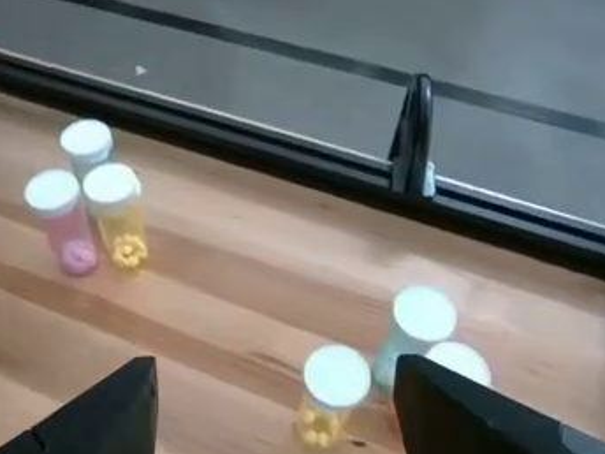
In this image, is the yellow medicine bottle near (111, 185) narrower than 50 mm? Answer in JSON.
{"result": true}
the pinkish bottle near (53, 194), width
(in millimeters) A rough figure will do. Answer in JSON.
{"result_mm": 23}
